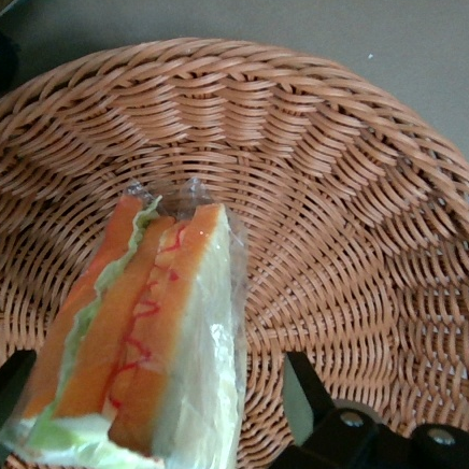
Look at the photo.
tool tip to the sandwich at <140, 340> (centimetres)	5.0
